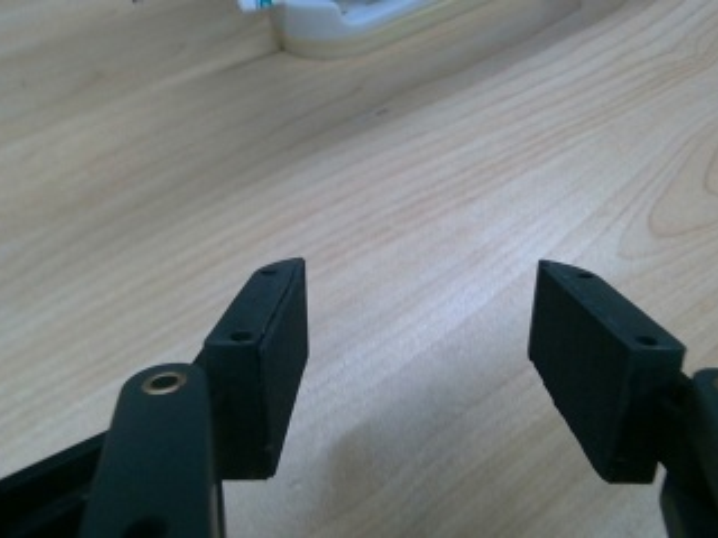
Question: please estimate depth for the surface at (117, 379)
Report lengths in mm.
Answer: It's 138 millimetres away.

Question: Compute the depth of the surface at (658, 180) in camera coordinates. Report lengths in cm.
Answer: Around 16.4 centimetres.

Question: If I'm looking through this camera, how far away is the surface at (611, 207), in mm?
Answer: That's 159 millimetres.

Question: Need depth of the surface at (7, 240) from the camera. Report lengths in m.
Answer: Around 0.175 metres.

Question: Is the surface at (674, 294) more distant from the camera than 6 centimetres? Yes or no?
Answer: yes

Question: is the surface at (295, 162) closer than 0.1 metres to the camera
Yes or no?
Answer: no

